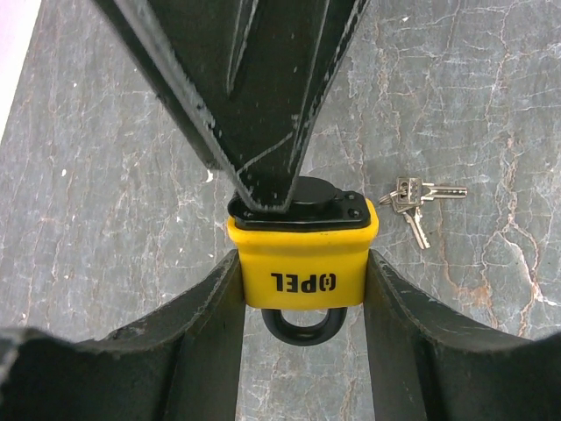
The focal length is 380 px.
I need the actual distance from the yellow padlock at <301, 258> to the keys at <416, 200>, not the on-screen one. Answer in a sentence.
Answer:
Going straight from the yellow padlock at <301, 258> to the keys at <416, 200> covers 12.6 centimetres.
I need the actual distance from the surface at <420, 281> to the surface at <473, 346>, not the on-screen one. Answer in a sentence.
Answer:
Going straight from the surface at <420, 281> to the surface at <473, 346> covers 16.9 centimetres.
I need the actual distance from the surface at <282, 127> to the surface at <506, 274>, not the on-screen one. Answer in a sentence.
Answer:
Going straight from the surface at <282, 127> to the surface at <506, 274> covers 16.4 centimetres.
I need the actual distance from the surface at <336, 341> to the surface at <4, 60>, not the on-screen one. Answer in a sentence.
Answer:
Going straight from the surface at <336, 341> to the surface at <4, 60> covers 54.6 centimetres.
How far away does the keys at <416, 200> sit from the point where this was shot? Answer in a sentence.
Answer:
The camera sees the keys at <416, 200> at a depth of 22.2 centimetres.
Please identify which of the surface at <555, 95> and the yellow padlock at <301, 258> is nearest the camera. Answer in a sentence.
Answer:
Of the surface at <555, 95> and the yellow padlock at <301, 258>, the one in front from the camera's view is the yellow padlock at <301, 258>.
